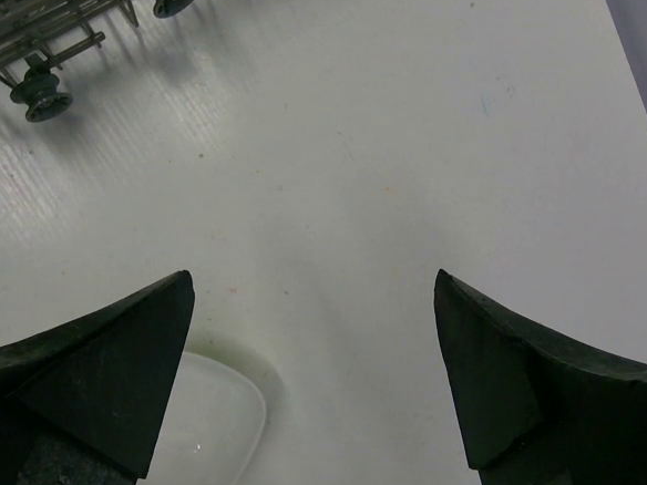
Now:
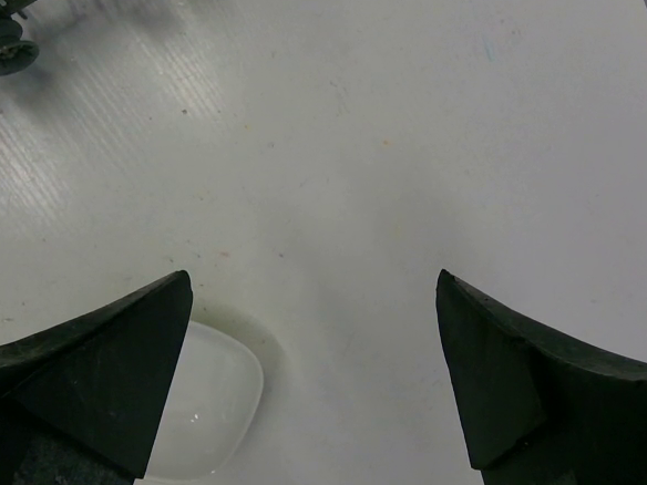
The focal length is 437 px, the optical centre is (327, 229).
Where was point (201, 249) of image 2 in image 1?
[210, 285]
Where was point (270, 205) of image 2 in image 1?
[278, 245]
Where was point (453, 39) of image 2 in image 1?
[452, 94]
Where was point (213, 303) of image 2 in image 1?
[219, 338]
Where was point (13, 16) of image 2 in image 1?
[52, 69]
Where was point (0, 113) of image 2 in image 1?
[30, 154]
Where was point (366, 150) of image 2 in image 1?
[368, 195]
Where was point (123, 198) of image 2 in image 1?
[140, 235]
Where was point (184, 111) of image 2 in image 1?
[201, 155]
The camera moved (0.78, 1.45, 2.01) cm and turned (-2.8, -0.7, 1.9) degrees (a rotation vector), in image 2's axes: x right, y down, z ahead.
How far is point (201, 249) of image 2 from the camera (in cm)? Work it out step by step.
In image 1: (210, 285)
Lens distortion: small
Without the rotation = (210, 285) rotated by (2.8, 0.7, -1.9) degrees = (218, 267)
Disparity in y = 267 - 249 = 18 px
Pixels from centre = 267 - 229 = 38 px
Depth = (focal length × move down - pixels from centre × move ahead) / disparity = (437 × 1.45 - 38 × 2.01) / 18 = (633.65 - 76.38) / 18 = 557.27 / 18 = 31.0 cm
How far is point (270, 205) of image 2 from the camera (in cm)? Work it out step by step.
In image 1: (278, 245)
Lens distortion: small
Without the rotation = (278, 245) rotated by (2.8, 0.7, -1.9) degrees = (284, 225)
Disparity in y = 225 - 205 = 20 px
Pixels from centre = 225 - 229 = -4 px
Depth = (focal length × move down - pixels from centre × move ahead) / disparity = (437 × 1.45 - (-4) × 2.01) / 20 = (633.65 - (-8.04)) / 20 = 641.69 / 20 = 32.1 cm
